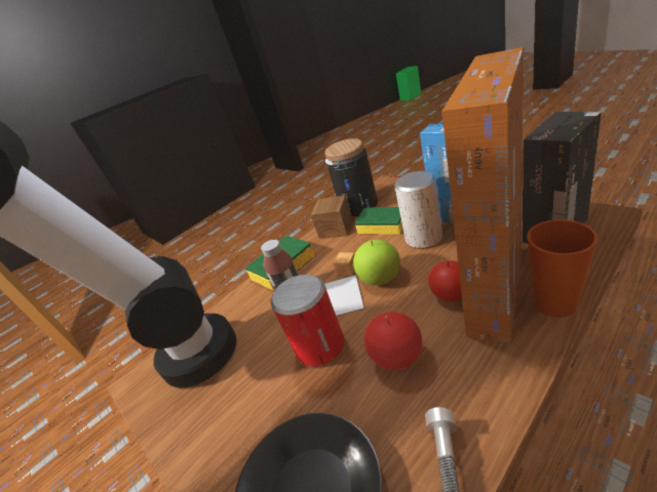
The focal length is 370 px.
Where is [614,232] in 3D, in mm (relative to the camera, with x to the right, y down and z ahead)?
(432, -21, 564)

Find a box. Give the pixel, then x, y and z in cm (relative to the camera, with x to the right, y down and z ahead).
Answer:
(488,189), at (15.0, -5.4, 35.1)

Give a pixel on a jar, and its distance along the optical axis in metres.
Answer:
(351, 174), 0.753 metres

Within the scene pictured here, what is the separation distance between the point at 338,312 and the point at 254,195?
2.306 metres

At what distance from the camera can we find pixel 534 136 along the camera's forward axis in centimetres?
50.2

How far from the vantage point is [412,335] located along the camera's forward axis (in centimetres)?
44.2

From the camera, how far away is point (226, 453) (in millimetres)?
445

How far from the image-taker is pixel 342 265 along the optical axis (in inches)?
25.42

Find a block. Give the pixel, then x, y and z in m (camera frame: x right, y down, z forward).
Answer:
[332,217], at (0.007, -0.056, 0.741)

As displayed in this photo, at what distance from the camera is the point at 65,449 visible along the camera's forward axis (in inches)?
52.50

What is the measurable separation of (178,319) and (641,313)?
1338mm

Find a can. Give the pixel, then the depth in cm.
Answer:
(308, 320), 46.1 cm

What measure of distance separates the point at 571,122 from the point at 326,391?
0.486 meters

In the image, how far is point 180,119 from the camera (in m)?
2.384

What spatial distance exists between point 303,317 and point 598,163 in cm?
203.9

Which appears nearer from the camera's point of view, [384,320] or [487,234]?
[487,234]

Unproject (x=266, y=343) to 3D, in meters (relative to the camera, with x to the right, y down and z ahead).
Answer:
(-0.096, 0.151, 0.575)

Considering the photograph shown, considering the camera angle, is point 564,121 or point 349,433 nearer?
point 349,433

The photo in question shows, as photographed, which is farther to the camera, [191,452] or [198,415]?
[198,415]

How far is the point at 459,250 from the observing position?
16.05 inches

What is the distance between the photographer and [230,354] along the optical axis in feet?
1.858
